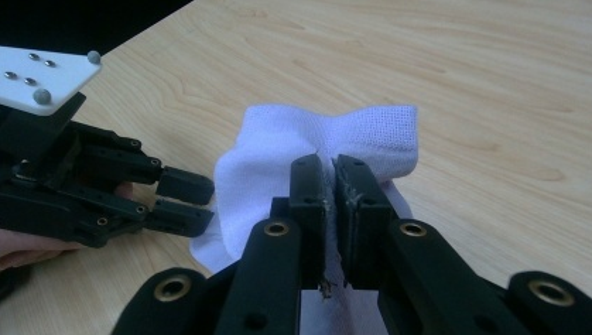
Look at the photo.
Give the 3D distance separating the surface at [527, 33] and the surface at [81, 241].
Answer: 40.3 cm
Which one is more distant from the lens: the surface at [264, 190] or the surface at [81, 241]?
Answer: the surface at [81, 241]
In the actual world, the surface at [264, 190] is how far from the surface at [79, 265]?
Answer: 21.6 cm
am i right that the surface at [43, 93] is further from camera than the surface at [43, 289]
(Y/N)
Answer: N
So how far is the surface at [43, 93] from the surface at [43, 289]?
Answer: 16.2 cm
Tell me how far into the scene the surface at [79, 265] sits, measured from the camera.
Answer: 23.4 cm
